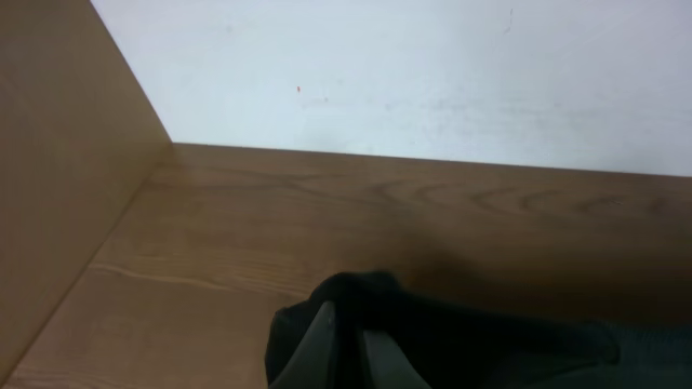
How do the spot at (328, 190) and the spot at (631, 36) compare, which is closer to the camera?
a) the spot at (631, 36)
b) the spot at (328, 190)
a) the spot at (631, 36)
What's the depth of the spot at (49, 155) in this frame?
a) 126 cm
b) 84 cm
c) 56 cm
c) 56 cm
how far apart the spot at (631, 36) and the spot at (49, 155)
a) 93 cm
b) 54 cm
a) 93 cm
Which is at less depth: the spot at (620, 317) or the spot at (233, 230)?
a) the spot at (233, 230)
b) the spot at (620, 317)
b) the spot at (620, 317)
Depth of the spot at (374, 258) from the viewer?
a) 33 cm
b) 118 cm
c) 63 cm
c) 63 cm
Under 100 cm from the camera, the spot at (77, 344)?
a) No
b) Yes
b) Yes
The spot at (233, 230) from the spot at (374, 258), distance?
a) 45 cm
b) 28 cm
b) 28 cm
